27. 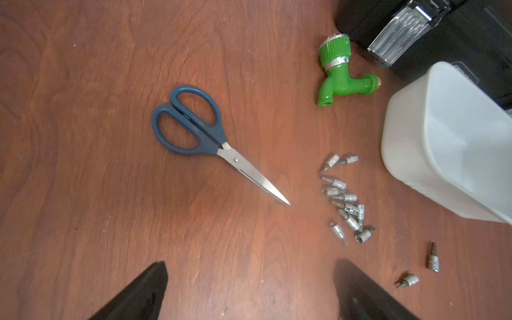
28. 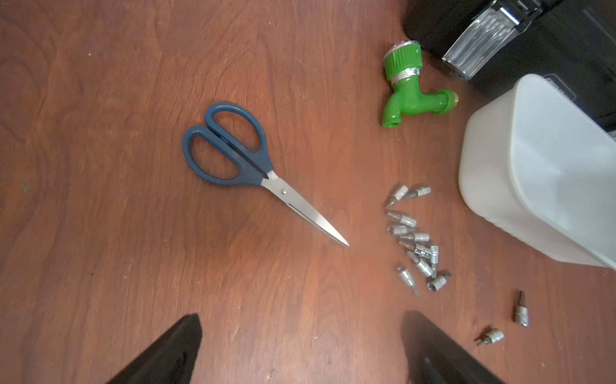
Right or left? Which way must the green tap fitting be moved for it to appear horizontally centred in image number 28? Left
